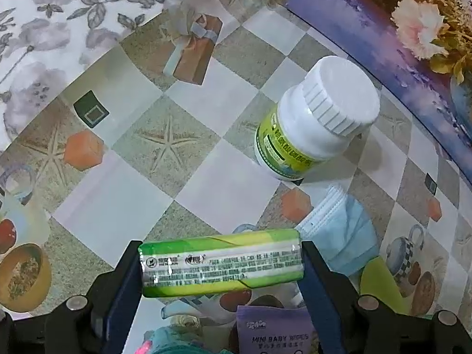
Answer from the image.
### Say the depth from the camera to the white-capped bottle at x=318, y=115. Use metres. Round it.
0.16

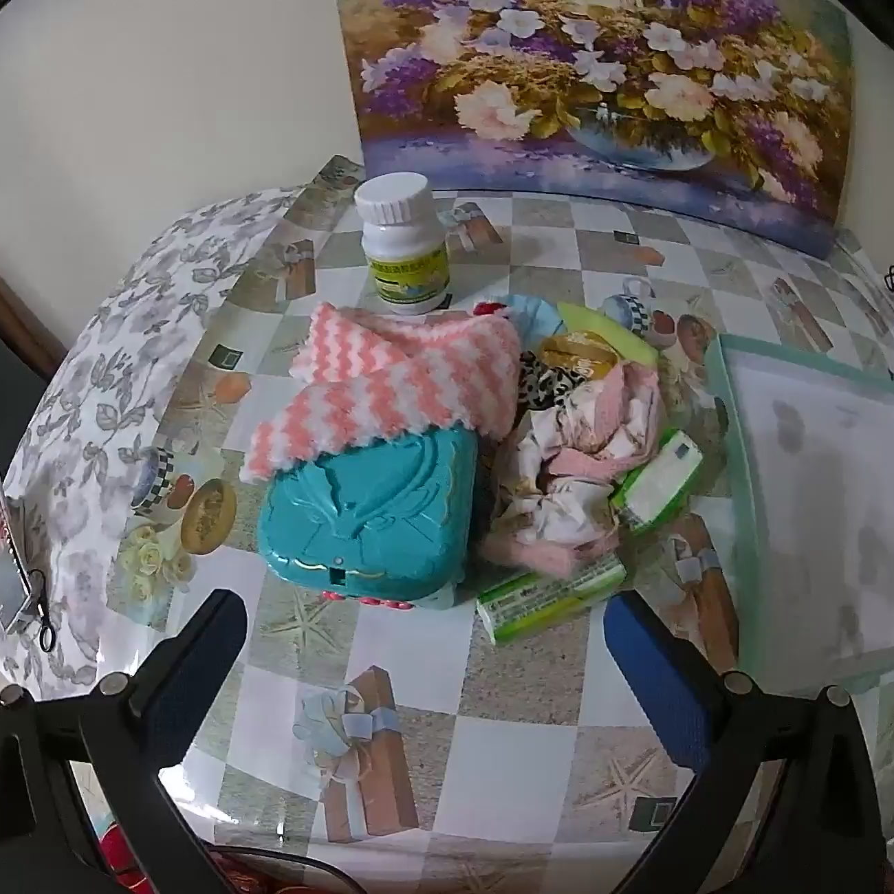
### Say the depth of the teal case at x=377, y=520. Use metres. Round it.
0.15

